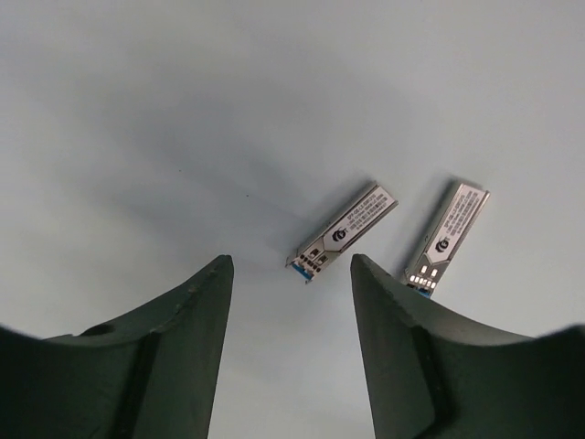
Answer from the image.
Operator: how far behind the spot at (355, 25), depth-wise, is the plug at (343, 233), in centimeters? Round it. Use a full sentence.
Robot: Along the optical axis, the plug at (343, 233) is offset behind the spot at (355, 25) by 3 centimeters.
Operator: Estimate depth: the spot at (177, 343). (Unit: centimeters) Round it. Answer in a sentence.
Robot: The distance from the camera to the spot at (177, 343) comes out to 8 centimeters.
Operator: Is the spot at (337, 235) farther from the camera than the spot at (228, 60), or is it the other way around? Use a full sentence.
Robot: In terms of distance to the camera, between the spot at (337, 235) and the spot at (228, 60) the larger belongs to the spot at (337, 235).
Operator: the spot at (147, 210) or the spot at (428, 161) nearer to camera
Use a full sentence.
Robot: Checking the spot at (147, 210) against the spot at (428, 161), the one with less depth is the spot at (428, 161).
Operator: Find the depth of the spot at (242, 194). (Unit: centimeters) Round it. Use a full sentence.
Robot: Relative to the camera, the spot at (242, 194) sits at a depth of 16 centimeters.
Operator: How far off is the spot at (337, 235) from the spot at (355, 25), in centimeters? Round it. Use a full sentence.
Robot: The segment joining the spot at (355, 25) and the spot at (337, 235) has a length of 8 centimeters.
